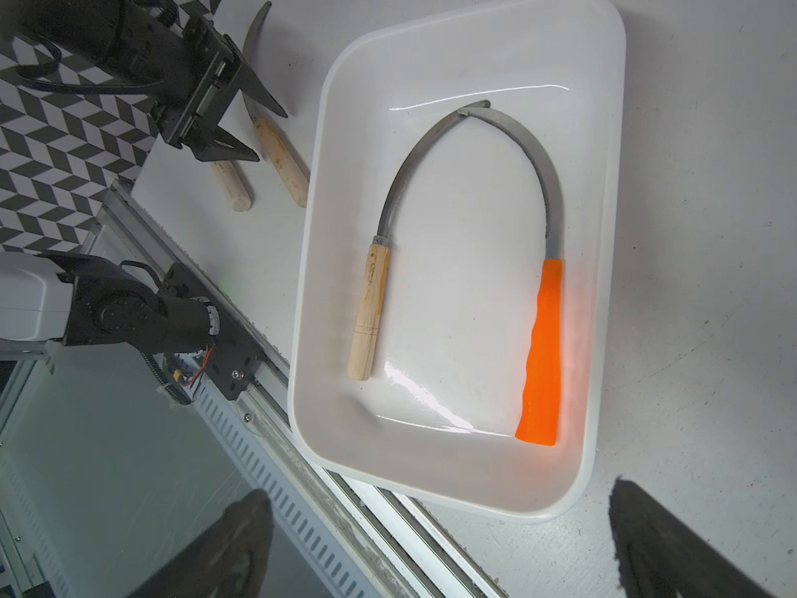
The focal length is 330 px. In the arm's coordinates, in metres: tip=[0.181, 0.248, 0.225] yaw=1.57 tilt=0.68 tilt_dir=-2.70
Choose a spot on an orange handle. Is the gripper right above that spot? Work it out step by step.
Orange handle: at (542, 387)
Going straight down, the gripper lands at: (493, 407)
Gap right in the picture ≈ 0.040 m
Gap up in the picture ≈ 0.018 m
Picture right, in the arm's axes = (cos(yaw), sin(yaw)) = (cos(1.57), sin(1.57)) = (0.001, 1.000)
Picture up, in the arm's axes = (-sin(yaw), cos(yaw)) = (-1.000, 0.001)
Move = gap right × picture right + gap up × picture up = 0.040 × (0.001, 1.000) + 0.018 × (-1.000, 0.001) = (-0.018, 0.040) m
Target = tip + move = (0.181, 0.248) + (-0.018, 0.040) = (0.163, 0.288) m
Distance to move = √((-0.018)² + 0.040²) = 0.044 m
Lined up (within 0.02 m)? 0.044 ≥ 0.02, so no
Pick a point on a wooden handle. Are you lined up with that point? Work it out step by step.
Wooden handle: at (376, 268)
Going straight down, the gripper lands at: (493, 407)
Gap right in the picture ≈ -0.104 m
Gap up in the picture ≈ 0.118 m
Picture right, in the arm's axes = (cos(yaw), sin(yaw)) = (cos(1.57), sin(1.57)) = (0.001, 1.000)
Picture up, in the arm's axes = (-sin(yaw), cos(yaw)) = (-1.000, 0.001)
Move = gap right × picture right + gap up × picture up = -0.104 × (0.001, 1.000) + 0.118 × (-1.000, 0.001) = (-0.118, -0.104) m
Target = tip + move = (0.181, 0.248) + (-0.118, -0.104) = (0.063, 0.144) m
Distance to move = √((-0.118)² + (-0.104)²) = 0.157 m
Lined up (within 0.02 m)? 0.157 ≥ 0.02, so no
